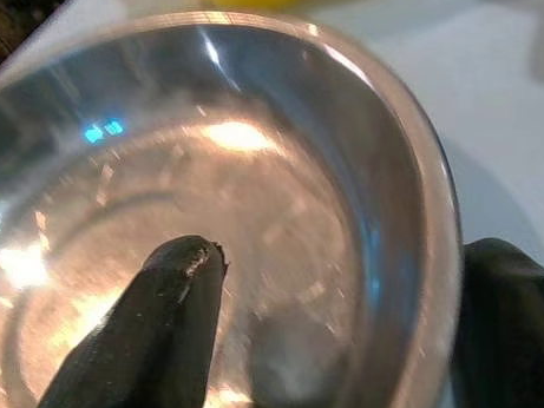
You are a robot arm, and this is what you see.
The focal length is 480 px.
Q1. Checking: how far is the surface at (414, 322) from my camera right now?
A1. 3 in.

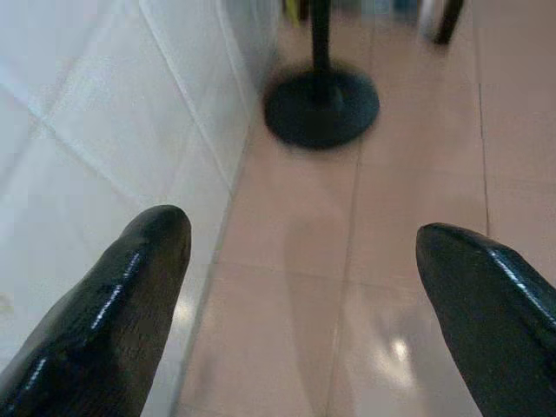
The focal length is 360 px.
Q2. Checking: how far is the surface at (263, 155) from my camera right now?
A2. 33 in.

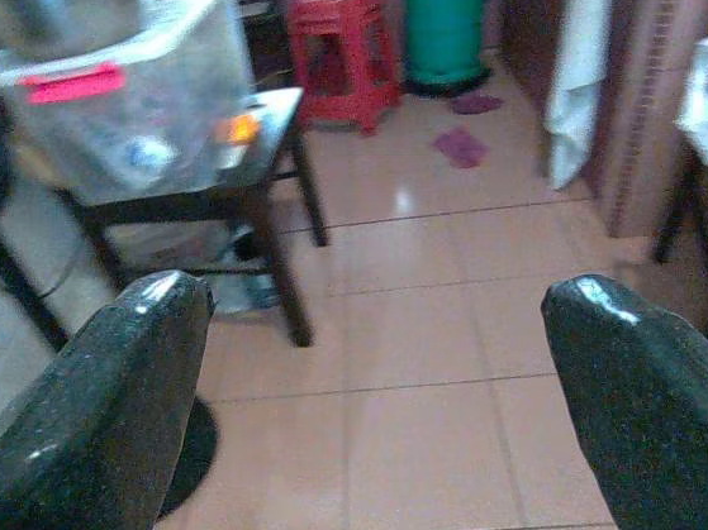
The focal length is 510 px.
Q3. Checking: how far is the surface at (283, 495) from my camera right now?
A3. 34 in.

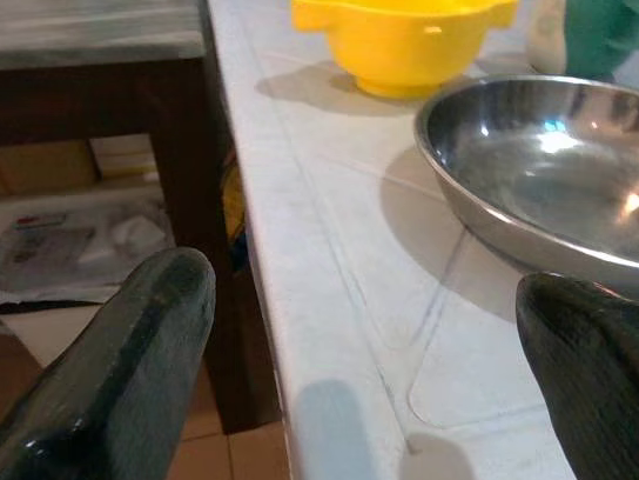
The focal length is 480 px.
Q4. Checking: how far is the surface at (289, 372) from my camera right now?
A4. 6 in.

